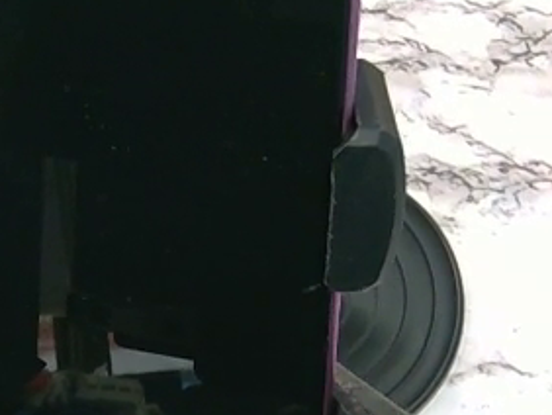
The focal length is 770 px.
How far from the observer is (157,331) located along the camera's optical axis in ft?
0.371

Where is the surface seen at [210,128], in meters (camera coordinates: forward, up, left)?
(0.096, 0.010, 0.008)

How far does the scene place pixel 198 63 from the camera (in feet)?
0.302

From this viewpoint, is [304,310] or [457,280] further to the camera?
[457,280]

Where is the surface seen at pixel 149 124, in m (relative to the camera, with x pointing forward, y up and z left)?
(0.096, 0.010, 0.016)

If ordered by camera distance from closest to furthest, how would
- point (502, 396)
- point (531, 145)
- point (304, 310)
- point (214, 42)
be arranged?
1. point (214, 42)
2. point (304, 310)
3. point (502, 396)
4. point (531, 145)

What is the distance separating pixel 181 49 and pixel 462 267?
0.237m

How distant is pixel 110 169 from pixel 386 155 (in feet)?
0.113

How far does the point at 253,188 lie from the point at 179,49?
20 millimetres

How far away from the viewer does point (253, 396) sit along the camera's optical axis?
0.393ft

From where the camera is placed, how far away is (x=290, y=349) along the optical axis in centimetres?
11.5

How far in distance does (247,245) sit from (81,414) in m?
0.043

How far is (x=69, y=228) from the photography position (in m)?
0.103

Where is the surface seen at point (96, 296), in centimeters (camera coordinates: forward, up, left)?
(11.0, -1.3, 2.6)

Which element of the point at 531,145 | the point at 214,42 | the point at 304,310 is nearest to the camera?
the point at 214,42

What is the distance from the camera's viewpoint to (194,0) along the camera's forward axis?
0.088 m

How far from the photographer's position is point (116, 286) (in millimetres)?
109

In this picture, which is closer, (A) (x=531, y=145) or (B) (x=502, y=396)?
(B) (x=502, y=396)

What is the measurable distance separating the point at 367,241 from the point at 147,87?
35mm

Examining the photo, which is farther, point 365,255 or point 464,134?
point 464,134

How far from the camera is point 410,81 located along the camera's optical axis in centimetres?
33.4

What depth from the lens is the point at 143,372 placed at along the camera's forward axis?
117mm

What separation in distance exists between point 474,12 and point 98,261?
26.8 centimetres
